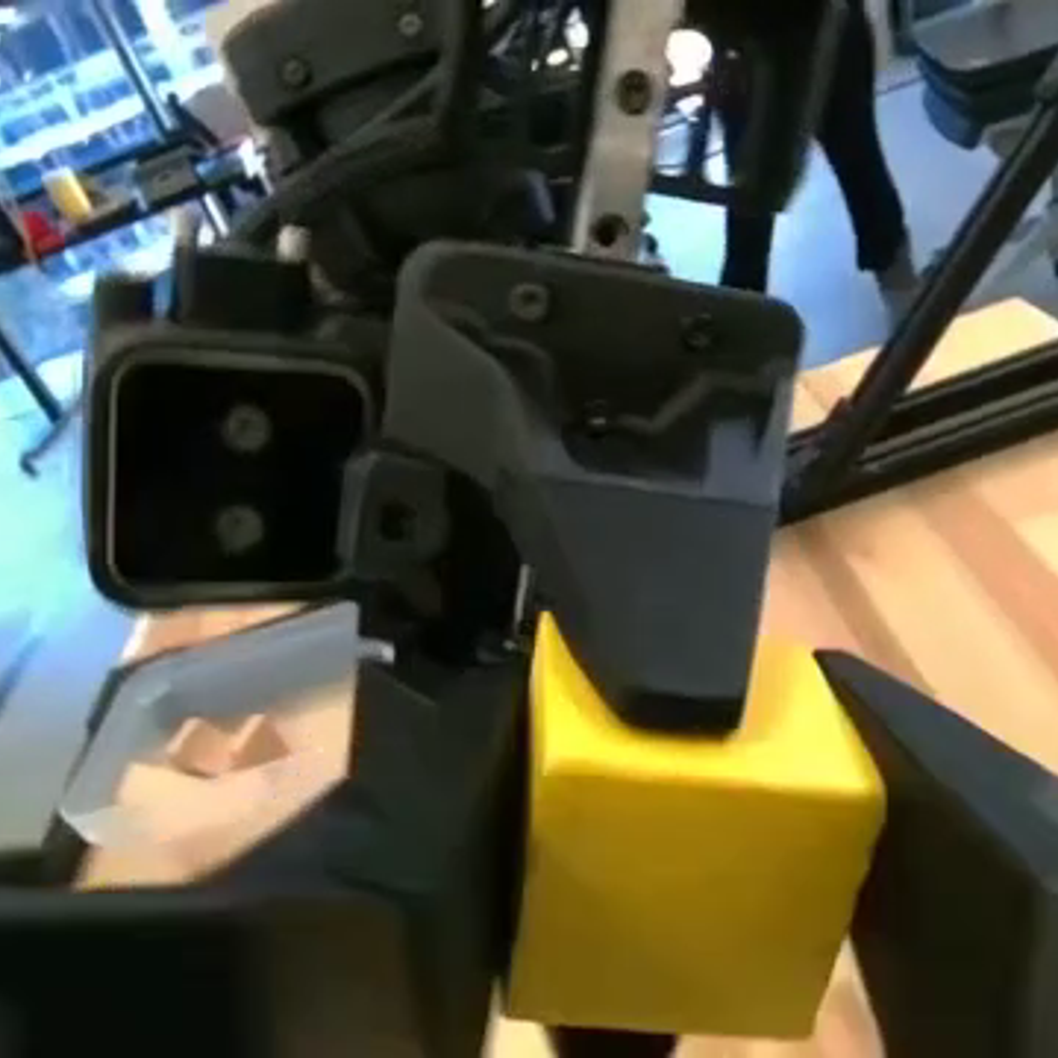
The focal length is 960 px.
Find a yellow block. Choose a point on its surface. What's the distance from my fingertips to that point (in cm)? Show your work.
Where the fingertips would meet: at (656, 705), depth ≈ 11.0 cm
Yellow block: at (697, 836), depth ≈ 8.0 cm
Forward = object depth − fingertip depth = 8.0 − 11.0 = -3.0 cm
Right of the fingertips ≈ 0.1 cm
Down from the fingertips ≈ 0.6 cm
Straight-line distance = √(forward² + right² + down²) = √((-3.0)² + 0.1² + 0.6²) = 3.1 cm
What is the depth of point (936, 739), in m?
0.082
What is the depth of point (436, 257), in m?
0.133
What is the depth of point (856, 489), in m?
0.603
